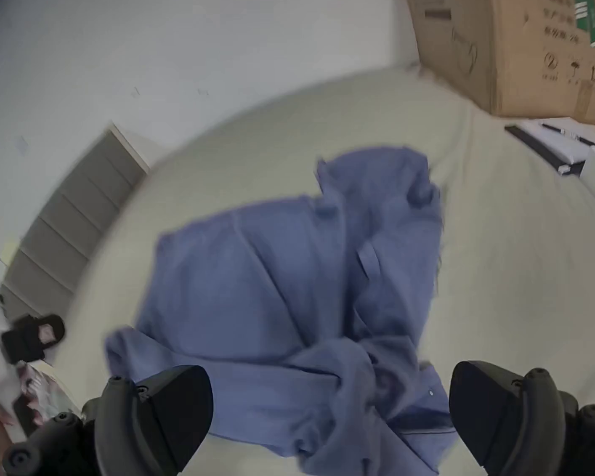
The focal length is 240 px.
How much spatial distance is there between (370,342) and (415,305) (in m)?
0.061

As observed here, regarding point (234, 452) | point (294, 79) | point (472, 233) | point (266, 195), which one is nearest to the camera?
point (234, 452)

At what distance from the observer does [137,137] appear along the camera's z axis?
3.656 feet

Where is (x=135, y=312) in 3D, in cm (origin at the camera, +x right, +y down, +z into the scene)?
(-33.6, 14.3, 40.5)

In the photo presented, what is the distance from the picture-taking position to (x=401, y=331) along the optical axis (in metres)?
0.189

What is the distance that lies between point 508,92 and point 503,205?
308 millimetres

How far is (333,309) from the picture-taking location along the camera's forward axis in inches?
8.59

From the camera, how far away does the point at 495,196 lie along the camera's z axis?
0.239m

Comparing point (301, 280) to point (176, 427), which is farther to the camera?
point (301, 280)

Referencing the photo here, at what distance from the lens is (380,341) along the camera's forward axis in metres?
0.171

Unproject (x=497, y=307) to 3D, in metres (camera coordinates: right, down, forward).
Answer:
(0.192, 0.065, 0.169)

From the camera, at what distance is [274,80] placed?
0.892 meters

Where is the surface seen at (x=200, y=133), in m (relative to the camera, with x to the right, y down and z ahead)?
(-0.505, -0.533, 1.102)

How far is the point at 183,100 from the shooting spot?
3.181 ft

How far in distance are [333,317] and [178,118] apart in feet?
4.116

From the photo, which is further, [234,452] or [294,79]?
[294,79]

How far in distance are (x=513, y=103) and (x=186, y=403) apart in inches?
25.01

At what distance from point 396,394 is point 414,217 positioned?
0.182 meters

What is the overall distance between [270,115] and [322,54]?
1.215 ft

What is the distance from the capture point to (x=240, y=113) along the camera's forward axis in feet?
3.254

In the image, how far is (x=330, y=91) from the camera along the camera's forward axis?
71.5 cm

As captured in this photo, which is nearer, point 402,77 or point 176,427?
point 176,427

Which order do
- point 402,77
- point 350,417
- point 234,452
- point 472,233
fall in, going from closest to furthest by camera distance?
point 350,417, point 234,452, point 472,233, point 402,77
